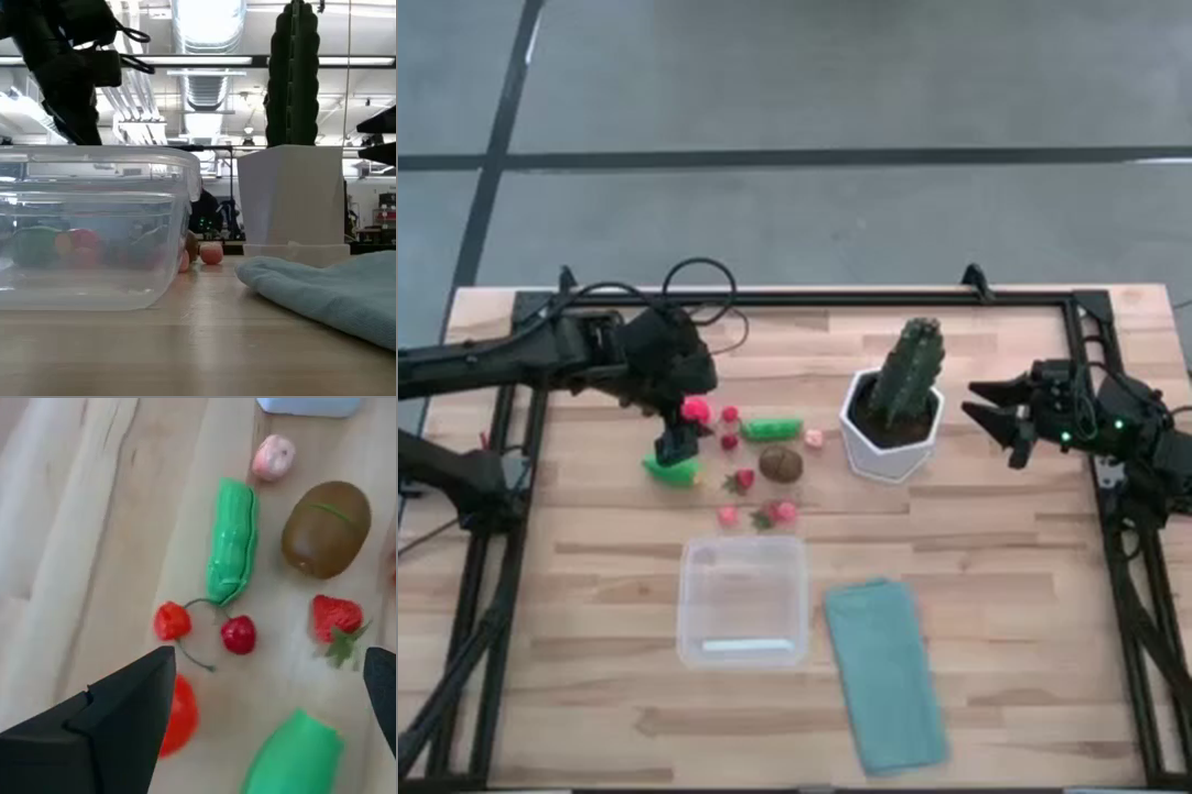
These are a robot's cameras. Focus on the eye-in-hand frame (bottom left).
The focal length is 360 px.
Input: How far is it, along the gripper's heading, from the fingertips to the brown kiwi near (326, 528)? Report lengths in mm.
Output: about 127 mm
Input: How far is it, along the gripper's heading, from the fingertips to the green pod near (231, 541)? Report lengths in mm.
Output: about 138 mm
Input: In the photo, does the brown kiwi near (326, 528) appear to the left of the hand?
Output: nope
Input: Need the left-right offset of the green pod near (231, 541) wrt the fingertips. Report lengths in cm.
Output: left: 1.6 cm
